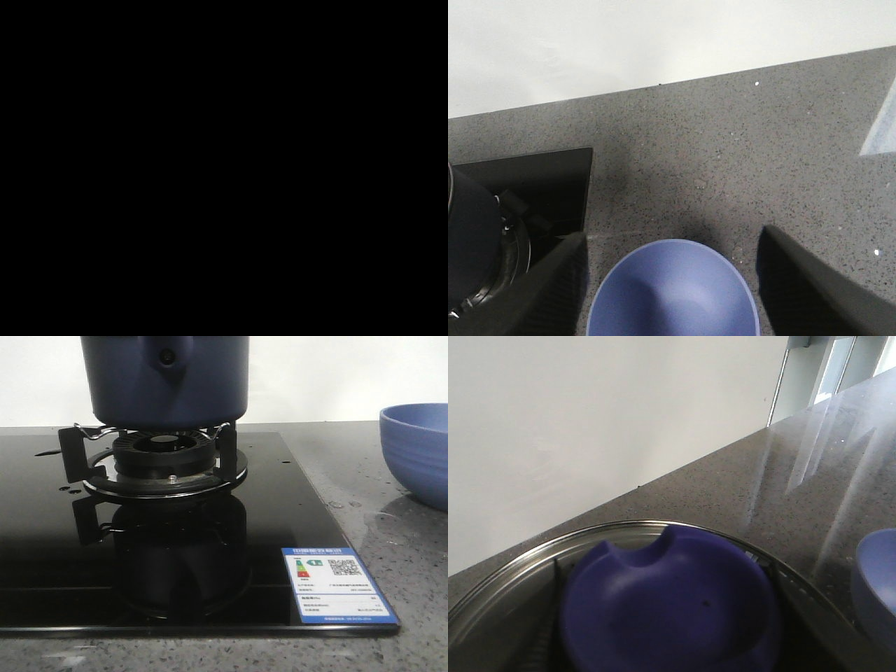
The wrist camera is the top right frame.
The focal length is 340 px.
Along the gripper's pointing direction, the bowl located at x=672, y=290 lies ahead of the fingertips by 19.5cm.
